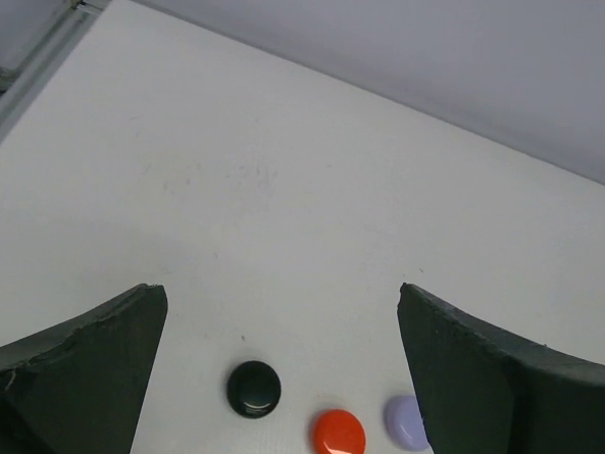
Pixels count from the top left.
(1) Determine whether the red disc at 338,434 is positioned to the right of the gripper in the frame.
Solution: yes
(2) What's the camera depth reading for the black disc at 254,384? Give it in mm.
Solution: 347
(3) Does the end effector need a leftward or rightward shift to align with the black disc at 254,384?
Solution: left
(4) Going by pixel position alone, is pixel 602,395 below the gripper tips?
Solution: yes
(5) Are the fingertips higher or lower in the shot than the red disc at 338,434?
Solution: higher
